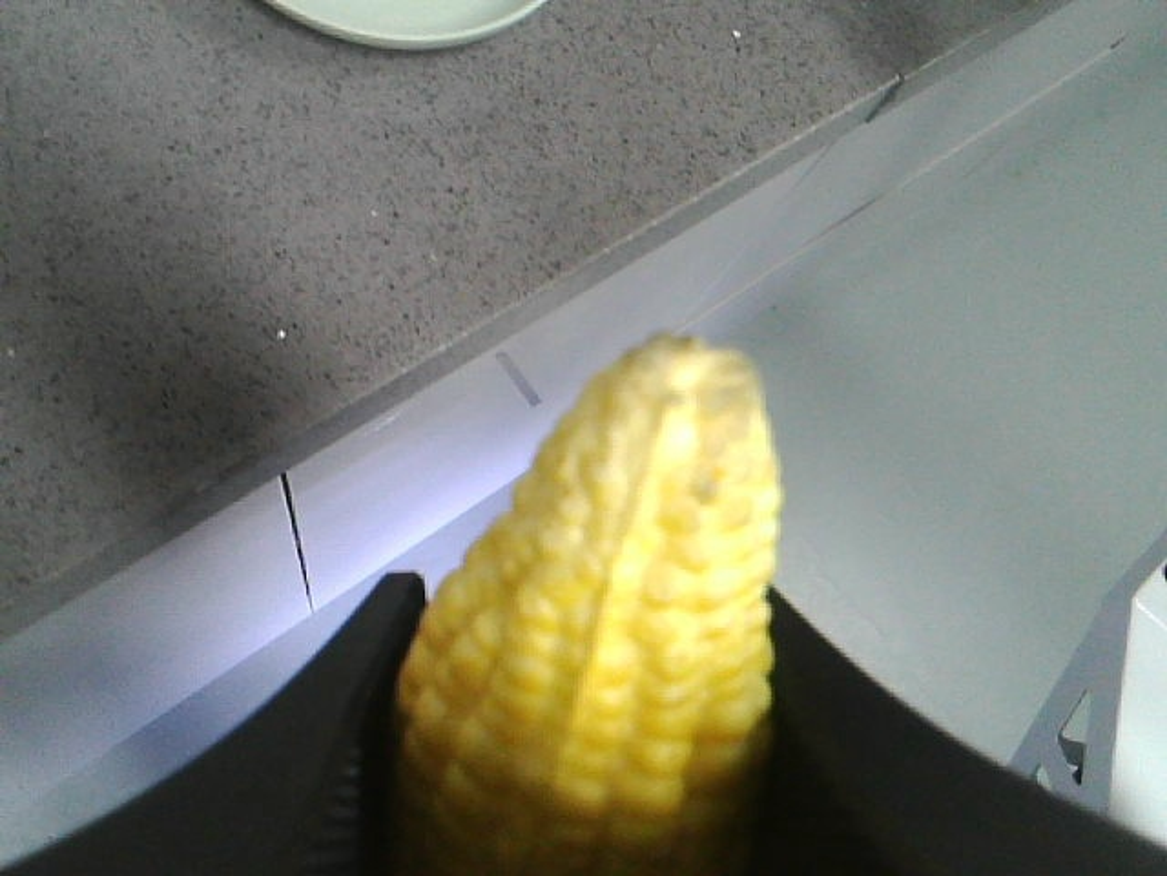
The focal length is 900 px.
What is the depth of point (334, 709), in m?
0.083
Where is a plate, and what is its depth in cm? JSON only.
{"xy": [398, 35], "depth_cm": 41.2}
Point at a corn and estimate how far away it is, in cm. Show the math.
Position in the image: (586, 692)
Edges: (435, 601), (768, 616)
Span in pixels = √((768 - 435)² + (616 - 601)²) = 333 px
Actual span ≈ 3.4 cm
Distance from the camera = focal length × actual span / span in pixels = 900 × 3.4 / 333 = 9.2 cm
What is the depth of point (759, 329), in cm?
147.8
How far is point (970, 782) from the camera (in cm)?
7.0
